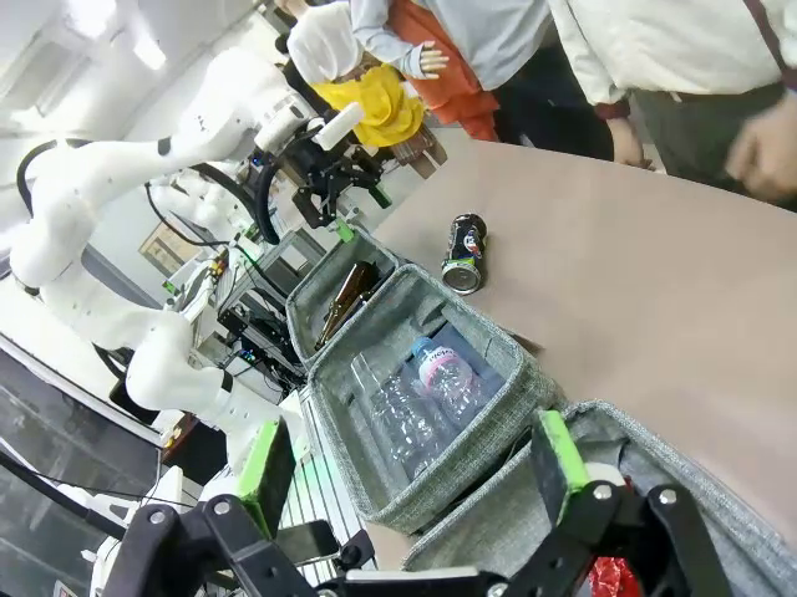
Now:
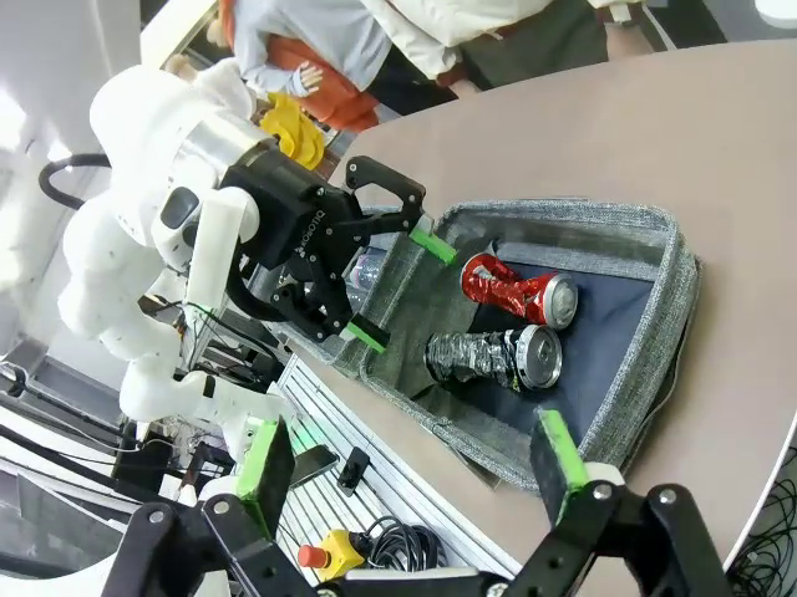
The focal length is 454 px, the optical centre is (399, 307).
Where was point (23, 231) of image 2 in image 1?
[89, 118]
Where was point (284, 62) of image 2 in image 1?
[405, 31]
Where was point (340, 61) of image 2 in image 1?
[471, 51]
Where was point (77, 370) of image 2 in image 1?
[112, 263]
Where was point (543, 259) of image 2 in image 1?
hidden
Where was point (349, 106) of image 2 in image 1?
[465, 101]
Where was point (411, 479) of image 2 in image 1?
out of view
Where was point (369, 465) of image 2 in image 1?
[371, 560]
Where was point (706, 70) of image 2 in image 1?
out of view
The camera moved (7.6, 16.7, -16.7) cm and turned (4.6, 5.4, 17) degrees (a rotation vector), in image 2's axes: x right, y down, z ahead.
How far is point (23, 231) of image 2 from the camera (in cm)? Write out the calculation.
In image 1: (89, 118)
Lens distortion: too large to triangulate
Depth ~ 306.4 cm
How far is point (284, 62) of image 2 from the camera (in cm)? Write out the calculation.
In image 1: (405, 31)
Lens distortion: too large to triangulate
Depth ~ 121.1 cm
